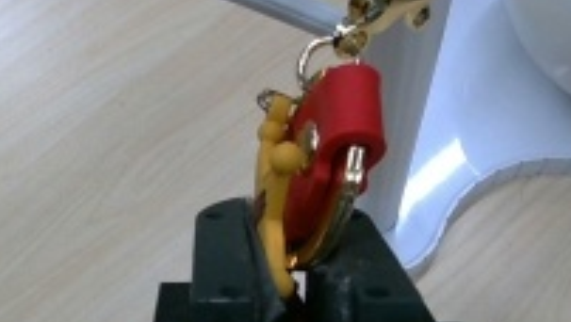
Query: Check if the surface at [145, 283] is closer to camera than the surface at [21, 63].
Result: yes
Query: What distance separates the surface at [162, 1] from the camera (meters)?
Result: 0.345 m
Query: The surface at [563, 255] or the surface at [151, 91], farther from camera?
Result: the surface at [151, 91]
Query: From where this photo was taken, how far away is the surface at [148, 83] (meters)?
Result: 0.322 m
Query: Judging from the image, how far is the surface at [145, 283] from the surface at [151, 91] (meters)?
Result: 0.103 m
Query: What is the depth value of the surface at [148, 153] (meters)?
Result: 0.304 m
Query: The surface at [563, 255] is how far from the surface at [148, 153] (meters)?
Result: 0.194 m
